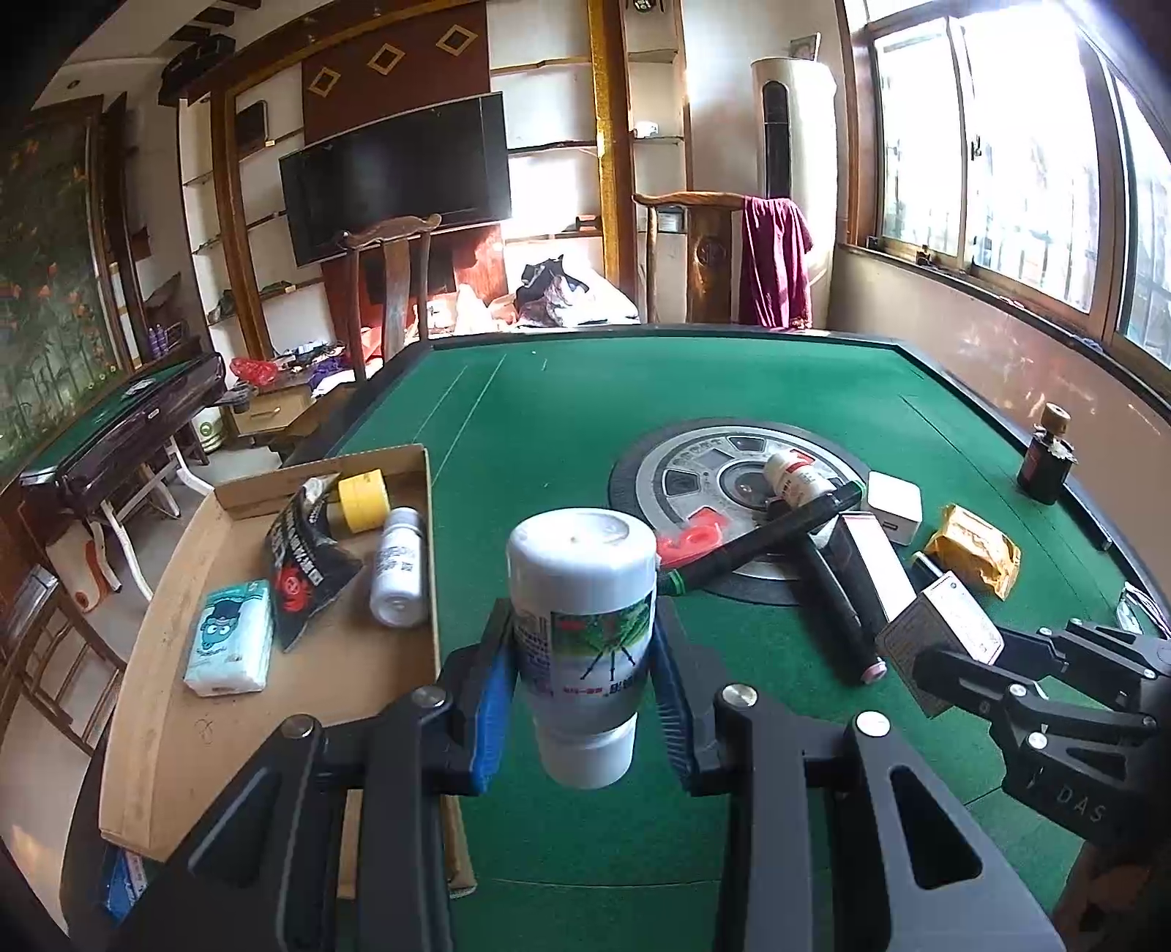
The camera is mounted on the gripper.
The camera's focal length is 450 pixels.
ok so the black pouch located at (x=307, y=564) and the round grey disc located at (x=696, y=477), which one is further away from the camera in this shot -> round grey disc
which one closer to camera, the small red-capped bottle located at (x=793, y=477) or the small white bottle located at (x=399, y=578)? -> small white bottle
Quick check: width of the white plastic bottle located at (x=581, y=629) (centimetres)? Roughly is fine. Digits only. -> 3
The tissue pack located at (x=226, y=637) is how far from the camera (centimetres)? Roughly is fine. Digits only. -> 19
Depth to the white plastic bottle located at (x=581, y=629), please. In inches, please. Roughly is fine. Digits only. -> 4
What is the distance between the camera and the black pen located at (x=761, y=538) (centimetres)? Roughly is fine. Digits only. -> 25
